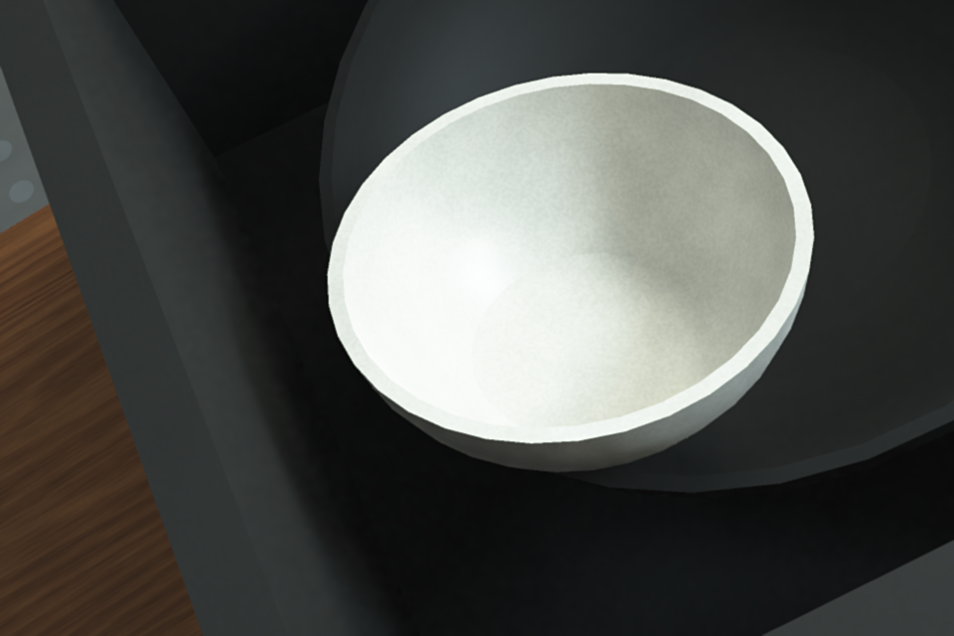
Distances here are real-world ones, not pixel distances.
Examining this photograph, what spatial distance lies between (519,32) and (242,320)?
3.98 inches

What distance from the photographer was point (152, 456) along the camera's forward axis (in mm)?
230

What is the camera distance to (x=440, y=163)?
0.31 meters

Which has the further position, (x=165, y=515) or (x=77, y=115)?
(x=77, y=115)

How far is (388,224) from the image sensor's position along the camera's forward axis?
1.000 ft

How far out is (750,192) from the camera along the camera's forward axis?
0.970 ft

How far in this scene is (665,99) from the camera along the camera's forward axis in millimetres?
303

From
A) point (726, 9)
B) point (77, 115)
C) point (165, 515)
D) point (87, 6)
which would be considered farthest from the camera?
point (726, 9)

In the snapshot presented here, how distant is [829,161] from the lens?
0.34 m

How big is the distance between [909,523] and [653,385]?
0.11 m

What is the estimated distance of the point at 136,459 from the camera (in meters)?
0.42

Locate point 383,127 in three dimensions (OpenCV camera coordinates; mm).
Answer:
(-22, -44, 356)

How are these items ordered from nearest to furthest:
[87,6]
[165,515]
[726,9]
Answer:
[165,515], [87,6], [726,9]

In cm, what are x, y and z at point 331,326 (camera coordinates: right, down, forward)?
(-4.1, 0.2, 42.7)

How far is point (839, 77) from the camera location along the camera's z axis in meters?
0.35

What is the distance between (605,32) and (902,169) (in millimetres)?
83

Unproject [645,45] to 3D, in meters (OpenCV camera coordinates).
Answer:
(0.041, -0.067, 0.375)

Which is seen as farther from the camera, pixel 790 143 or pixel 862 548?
pixel 862 548

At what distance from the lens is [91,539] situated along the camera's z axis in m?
0.41

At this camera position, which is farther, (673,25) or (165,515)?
(673,25)

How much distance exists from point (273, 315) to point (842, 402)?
162 mm

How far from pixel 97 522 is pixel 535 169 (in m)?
0.17
